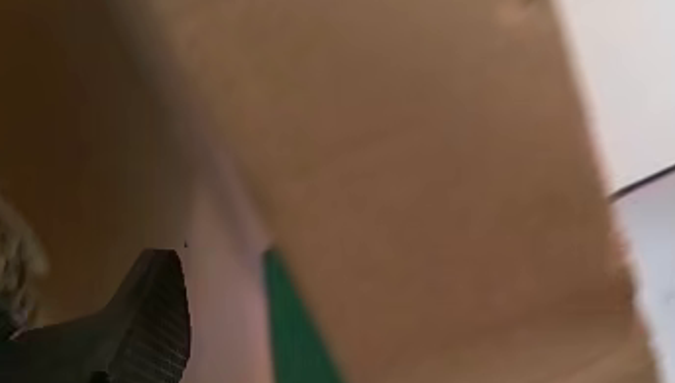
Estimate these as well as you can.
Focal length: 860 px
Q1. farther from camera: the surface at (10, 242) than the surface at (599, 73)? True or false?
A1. false

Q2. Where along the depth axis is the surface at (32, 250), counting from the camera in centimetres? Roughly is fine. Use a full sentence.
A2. In this image, the depth of the surface at (32, 250) is roughly 17 cm.

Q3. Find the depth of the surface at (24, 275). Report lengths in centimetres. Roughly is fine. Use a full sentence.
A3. The surface at (24, 275) sits 17 cm from the camera.

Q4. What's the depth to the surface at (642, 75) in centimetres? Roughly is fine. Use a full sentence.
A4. Along the camera's viewing axis, the surface at (642, 75) is 39 cm out.

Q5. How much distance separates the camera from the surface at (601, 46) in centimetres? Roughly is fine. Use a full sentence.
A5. In camera coordinates, the surface at (601, 46) has a depth of 38 cm.

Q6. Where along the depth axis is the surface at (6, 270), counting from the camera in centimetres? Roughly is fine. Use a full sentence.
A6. The surface at (6, 270) is at a depth of 17 cm.

